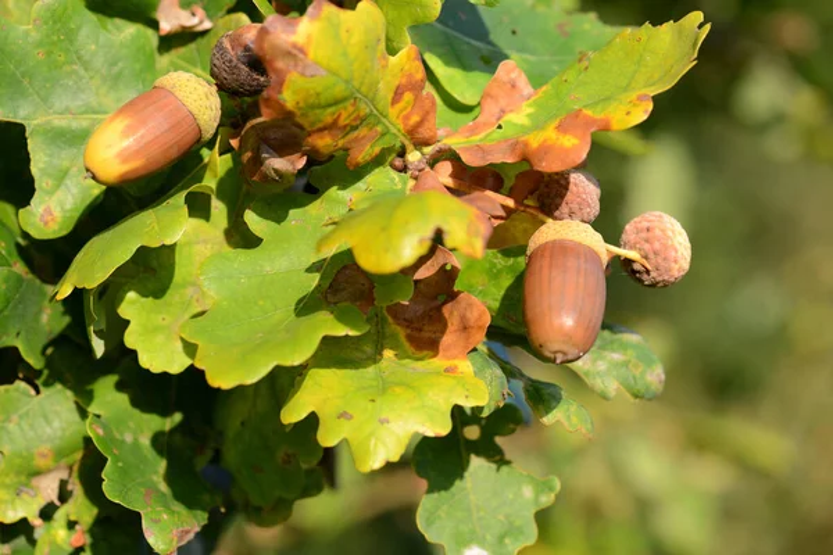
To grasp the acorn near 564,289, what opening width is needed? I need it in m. 0.017 m
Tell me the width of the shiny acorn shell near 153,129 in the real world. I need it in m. 0.015 m
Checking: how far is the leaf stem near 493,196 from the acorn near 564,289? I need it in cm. 2.6 cm
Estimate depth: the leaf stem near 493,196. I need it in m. 0.316 m
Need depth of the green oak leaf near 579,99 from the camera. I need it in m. 0.314 m
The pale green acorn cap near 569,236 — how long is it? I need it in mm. 14 mm
